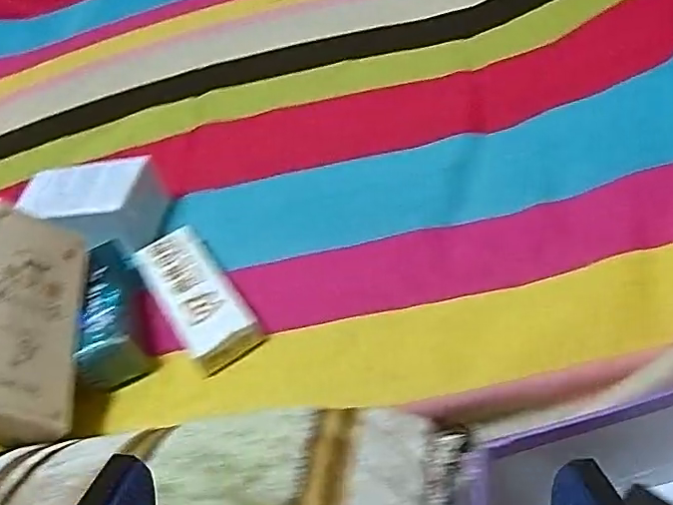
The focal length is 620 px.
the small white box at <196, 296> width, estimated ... 32 mm
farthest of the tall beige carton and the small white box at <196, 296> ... The small white box
